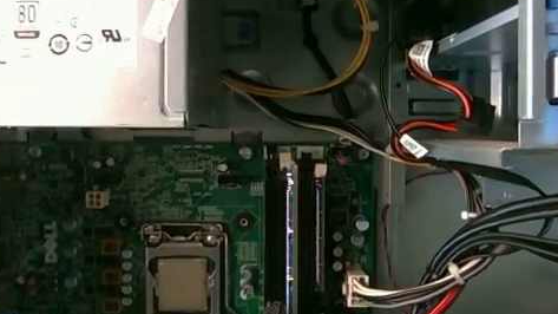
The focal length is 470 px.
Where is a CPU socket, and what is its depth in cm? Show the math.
Location: (185, 254)
Endpoints: (145, 279), (222, 279)
Apparent size = 222 - 145 = 77 px
Real size ~ 4.7 cm
Depth = focal length * real size / apparent size = 470 * 4.7 / 77 = 28.7 cm
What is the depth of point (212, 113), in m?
0.223
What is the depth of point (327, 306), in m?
0.281
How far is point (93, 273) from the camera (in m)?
0.291
